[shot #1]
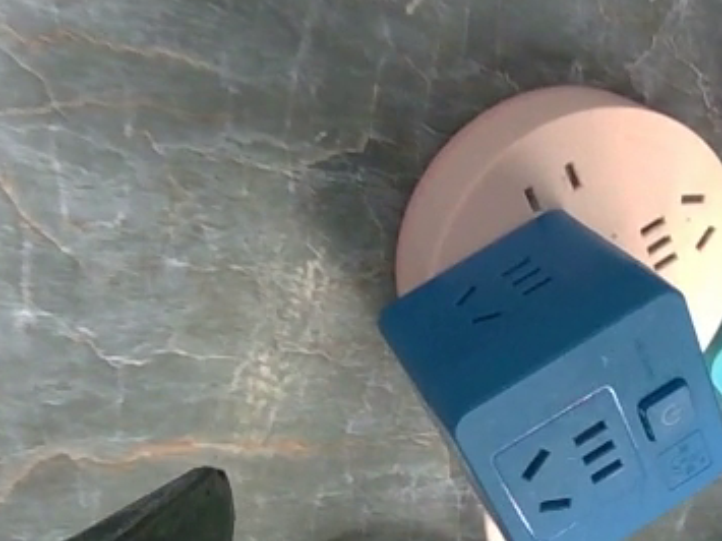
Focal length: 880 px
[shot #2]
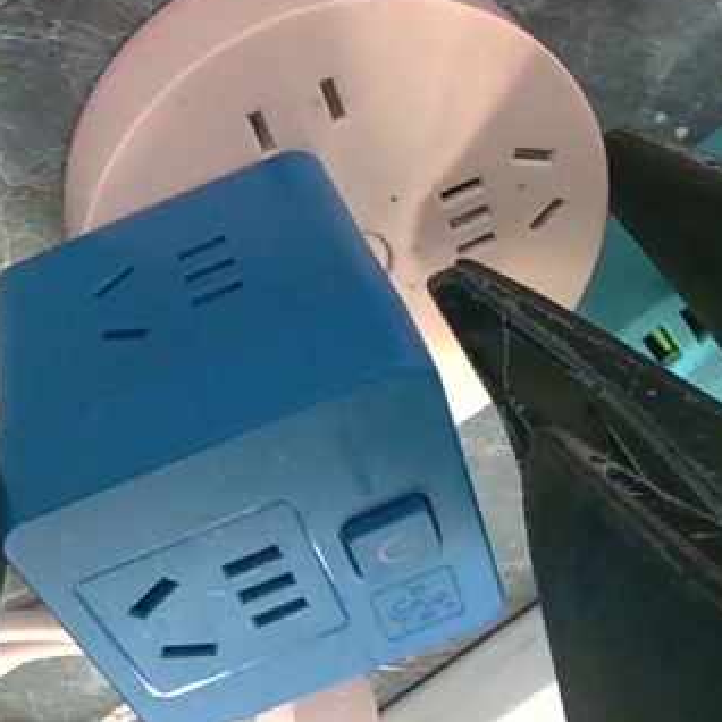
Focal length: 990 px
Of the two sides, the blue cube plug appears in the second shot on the left.
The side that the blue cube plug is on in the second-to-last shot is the right.
